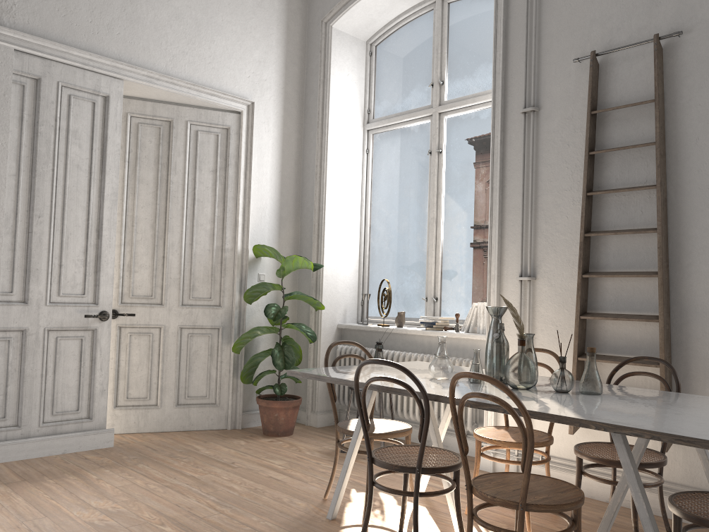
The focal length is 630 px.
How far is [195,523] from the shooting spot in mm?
3189

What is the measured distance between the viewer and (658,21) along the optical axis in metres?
3.76

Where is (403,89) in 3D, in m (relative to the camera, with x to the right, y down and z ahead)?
(0.46, -1.66, 5.89)

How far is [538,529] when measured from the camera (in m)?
3.28

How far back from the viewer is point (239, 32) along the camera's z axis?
18.4 feet

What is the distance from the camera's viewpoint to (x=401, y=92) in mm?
5904

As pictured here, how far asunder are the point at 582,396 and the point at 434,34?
392cm

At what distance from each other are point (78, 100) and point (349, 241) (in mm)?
2617

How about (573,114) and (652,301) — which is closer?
(652,301)

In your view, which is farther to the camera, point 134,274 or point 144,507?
point 134,274

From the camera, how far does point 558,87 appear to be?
4.20 metres

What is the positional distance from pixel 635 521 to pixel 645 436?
3.76ft

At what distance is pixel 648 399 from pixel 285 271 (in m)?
3.31

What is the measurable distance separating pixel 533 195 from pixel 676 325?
124 cm

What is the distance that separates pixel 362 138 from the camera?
20.2 ft

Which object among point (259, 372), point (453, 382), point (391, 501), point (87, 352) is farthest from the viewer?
point (259, 372)

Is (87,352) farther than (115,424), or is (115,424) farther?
(115,424)

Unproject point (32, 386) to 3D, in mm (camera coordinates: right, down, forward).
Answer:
(-2254, 843, 4374)

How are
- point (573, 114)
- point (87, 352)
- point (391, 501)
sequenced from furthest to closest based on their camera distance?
point (87, 352)
point (573, 114)
point (391, 501)

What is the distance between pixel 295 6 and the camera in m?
6.07

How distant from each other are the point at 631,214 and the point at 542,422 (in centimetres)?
145

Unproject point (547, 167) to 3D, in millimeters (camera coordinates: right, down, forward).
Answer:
(1297, -663, 4221)

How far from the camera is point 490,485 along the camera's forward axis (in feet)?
8.19
